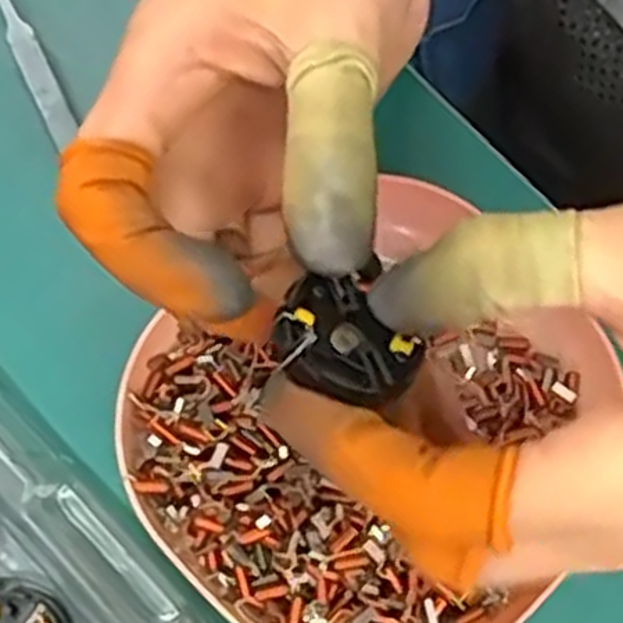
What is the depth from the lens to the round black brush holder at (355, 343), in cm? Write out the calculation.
Opposite edges: (373, 253), (373, 411)
True size across the view ≈ 3.3 cm
Size in the image = 411 - 253 = 158 px
Focal length ≈ 990 px
Depth = focal length · true size / size in the image = 990 · 3.3 / 158 = 20.7 cm
